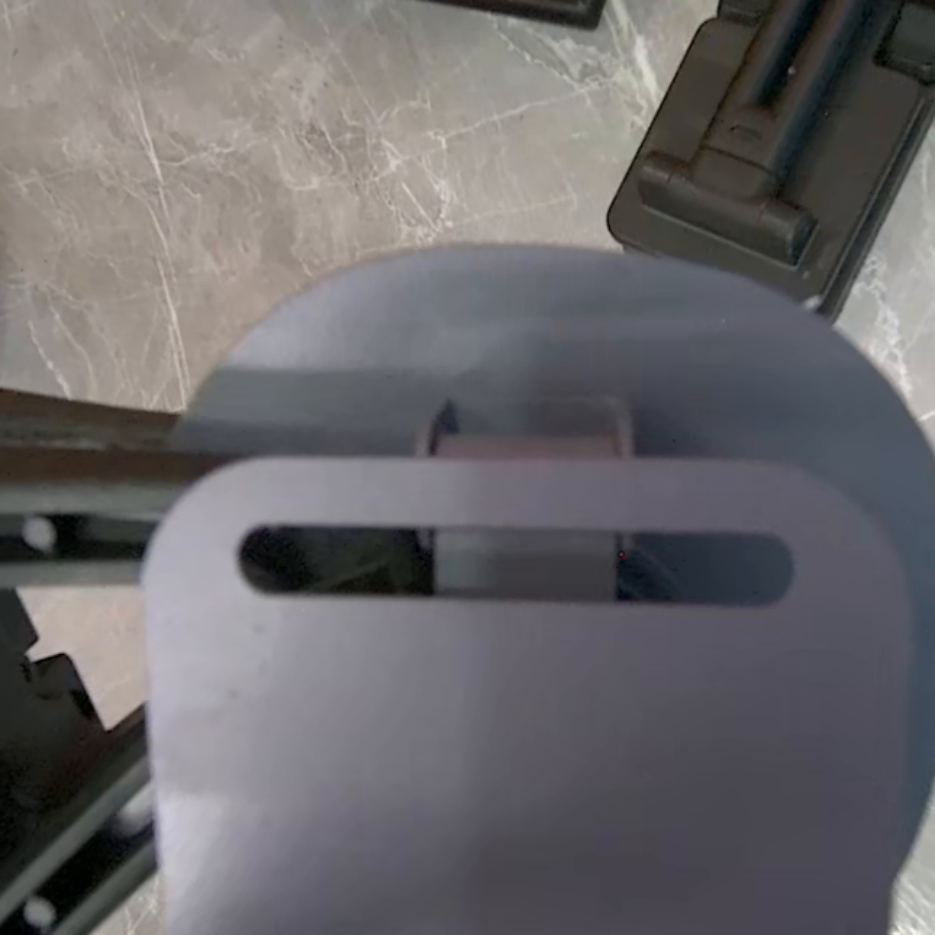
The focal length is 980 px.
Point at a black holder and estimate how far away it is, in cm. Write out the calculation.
Location: (805, 96)
Edge pixels: (698, 30), (926, 128)
Span in the image = sqrt((926 - 698)^2 + (128 - 30)^2) = 248 px
Real span: about 7.1 cm
Depth = focal length * real span / span in the image = 980 * 7.1 / 248 = 28.1 cm
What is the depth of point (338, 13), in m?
0.374
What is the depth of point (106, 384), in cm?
41.1
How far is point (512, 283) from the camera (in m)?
0.098
